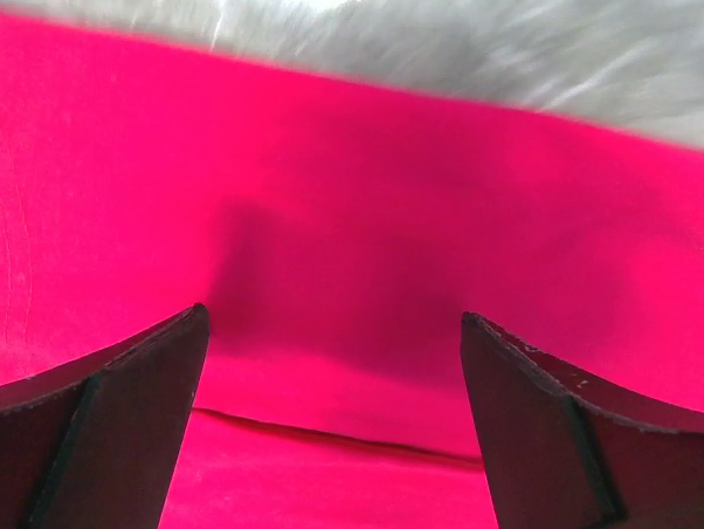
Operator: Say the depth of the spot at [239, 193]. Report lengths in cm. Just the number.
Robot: 14.1
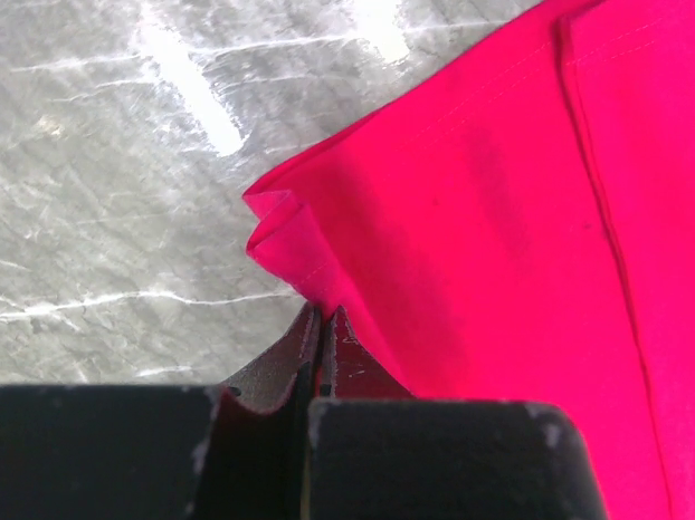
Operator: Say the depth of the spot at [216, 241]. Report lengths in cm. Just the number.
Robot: 18.9
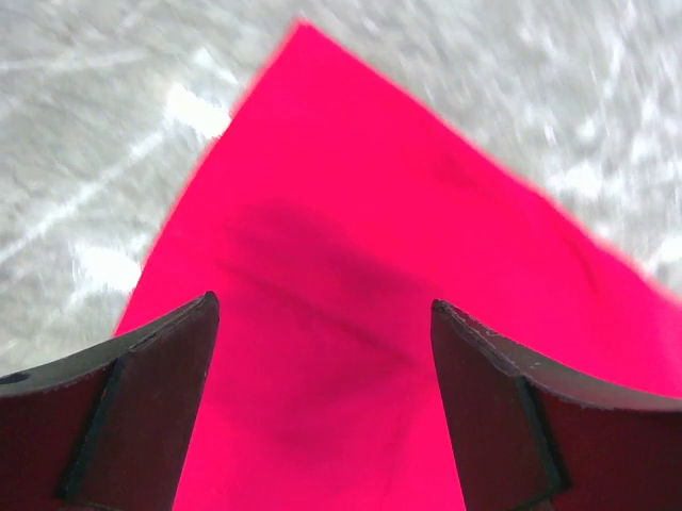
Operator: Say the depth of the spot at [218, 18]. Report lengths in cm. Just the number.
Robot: 21.0
